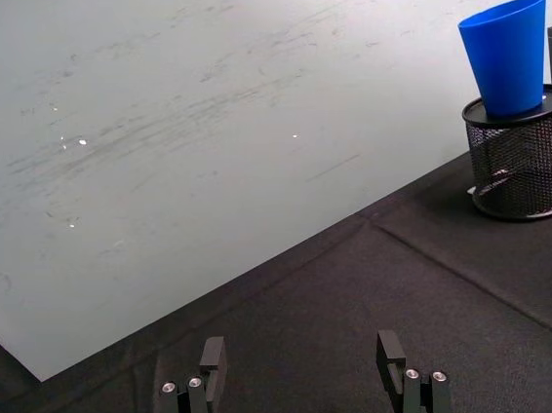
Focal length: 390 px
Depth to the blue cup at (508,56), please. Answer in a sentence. The blue cup at (508,56) appears at a camera distance of 0.293 meters.
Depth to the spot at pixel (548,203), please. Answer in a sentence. The spot at pixel (548,203) appears at a camera distance of 0.329 meters.
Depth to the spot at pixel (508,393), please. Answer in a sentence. The spot at pixel (508,393) appears at a camera distance of 0.224 meters.
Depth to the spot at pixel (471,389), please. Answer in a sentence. The spot at pixel (471,389) appears at a camera distance of 0.235 meters.
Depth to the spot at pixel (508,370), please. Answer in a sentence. The spot at pixel (508,370) appears at a camera distance of 0.235 meters.
